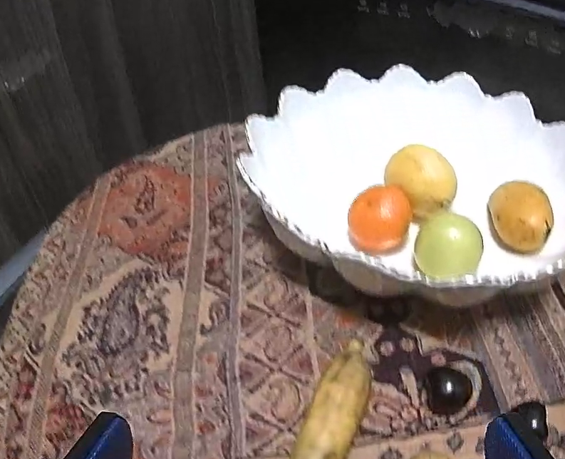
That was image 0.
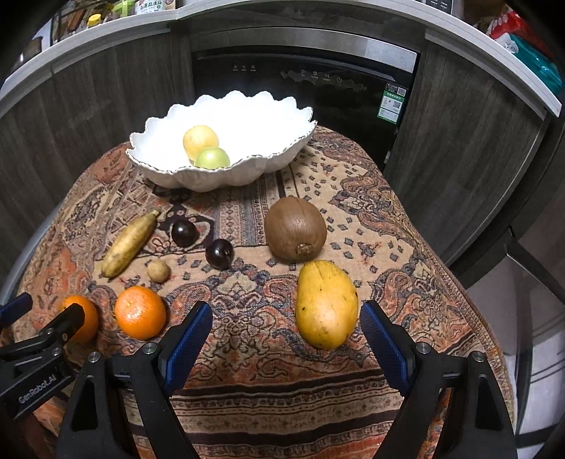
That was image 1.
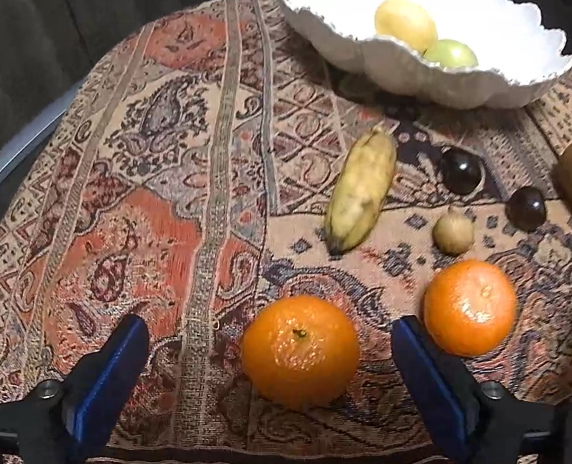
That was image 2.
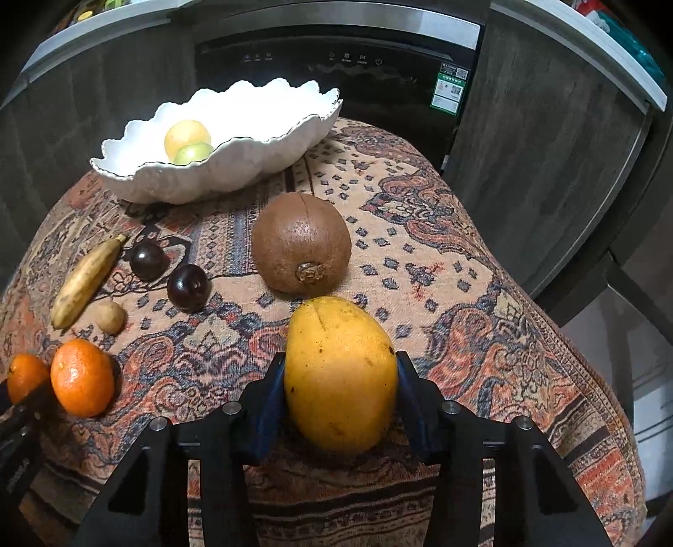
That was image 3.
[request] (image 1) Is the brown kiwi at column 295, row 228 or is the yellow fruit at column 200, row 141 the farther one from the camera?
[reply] Between the yellow fruit at column 200, row 141 and the brown kiwi at column 295, row 228, the one that lies farther from the camera is the yellow fruit.
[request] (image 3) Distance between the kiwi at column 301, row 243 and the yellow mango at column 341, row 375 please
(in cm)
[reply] Between the kiwi at column 301, row 243 and the yellow mango at column 341, row 375, the distance is 6.6 centimeters.
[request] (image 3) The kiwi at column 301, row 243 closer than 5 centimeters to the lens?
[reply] No
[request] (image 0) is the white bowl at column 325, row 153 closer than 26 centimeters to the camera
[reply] No
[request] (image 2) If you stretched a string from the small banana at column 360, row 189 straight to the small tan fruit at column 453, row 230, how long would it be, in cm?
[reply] The small banana at column 360, row 189 and the small tan fruit at column 453, row 230 sit about 5.6 centimeters from each other.
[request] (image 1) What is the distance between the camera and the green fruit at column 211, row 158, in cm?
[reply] From where the picture was taken, the green fruit at column 211, row 158 is about 24.1 centimeters away.
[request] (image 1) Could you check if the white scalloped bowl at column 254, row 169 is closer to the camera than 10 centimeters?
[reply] No
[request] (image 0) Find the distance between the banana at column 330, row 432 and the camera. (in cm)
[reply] The camera's distance to the banana at column 330, row 432 comes out to 20.2 centimeters.
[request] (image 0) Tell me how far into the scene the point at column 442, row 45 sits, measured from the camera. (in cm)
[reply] The picture puts the point at column 442, row 45 at a depth of 49.8 centimeters.
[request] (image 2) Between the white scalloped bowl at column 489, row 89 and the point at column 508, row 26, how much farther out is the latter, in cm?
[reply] The offset in depth of the point at column 508, row 26 relative to the white scalloped bowl at column 489, row 89 is 8.6 centimeters.
